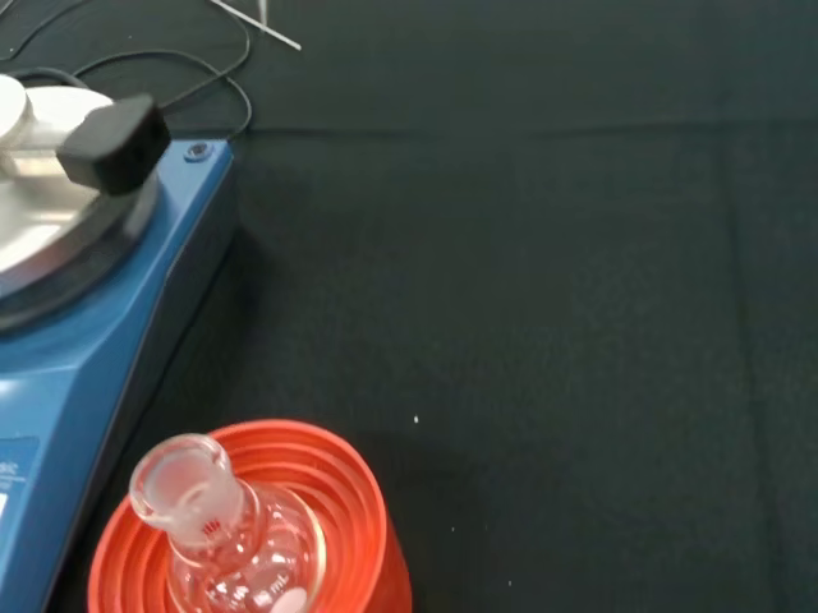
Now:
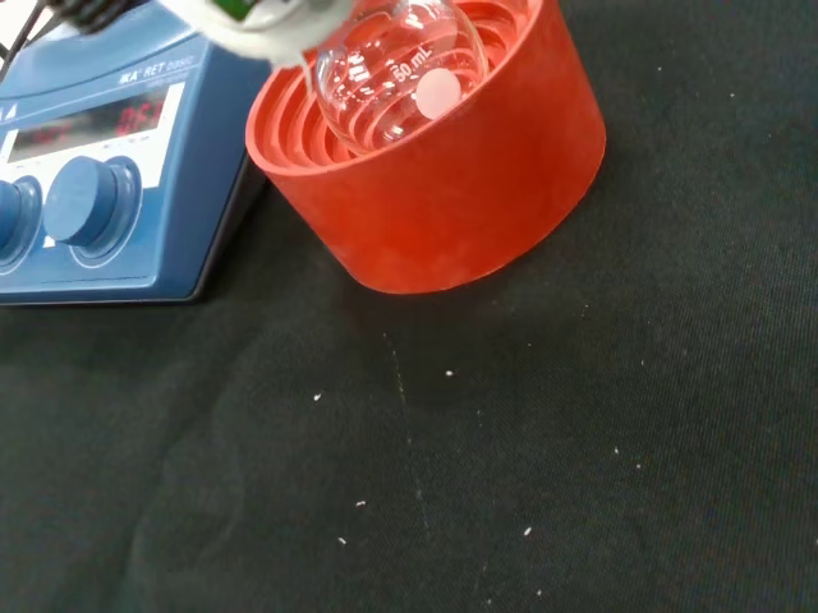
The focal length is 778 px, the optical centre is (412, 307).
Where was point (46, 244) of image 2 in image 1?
out of view
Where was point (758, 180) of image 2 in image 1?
out of view
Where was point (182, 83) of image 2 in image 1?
[4, 495]
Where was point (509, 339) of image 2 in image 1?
out of view
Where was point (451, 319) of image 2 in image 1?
out of view
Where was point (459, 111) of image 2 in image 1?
out of view
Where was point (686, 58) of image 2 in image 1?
[473, 526]
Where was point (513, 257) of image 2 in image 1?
out of view
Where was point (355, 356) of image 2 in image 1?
out of view
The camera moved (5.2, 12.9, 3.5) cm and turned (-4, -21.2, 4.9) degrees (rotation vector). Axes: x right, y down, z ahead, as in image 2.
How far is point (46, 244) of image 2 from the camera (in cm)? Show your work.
Match in image 1: out of view, so can't triangulate
Estimated depth ≈ 29.3 cm
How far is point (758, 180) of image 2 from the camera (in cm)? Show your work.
Match in image 1: out of view, so can't triangulate
Estimated depth ≈ 19.2 cm
